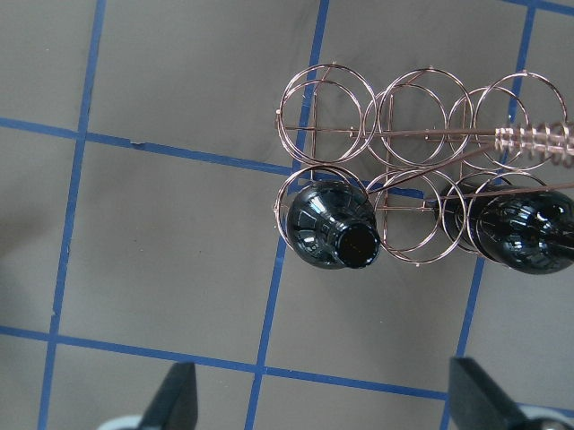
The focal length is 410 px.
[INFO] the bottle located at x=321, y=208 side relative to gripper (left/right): right
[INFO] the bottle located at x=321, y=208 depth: 12in
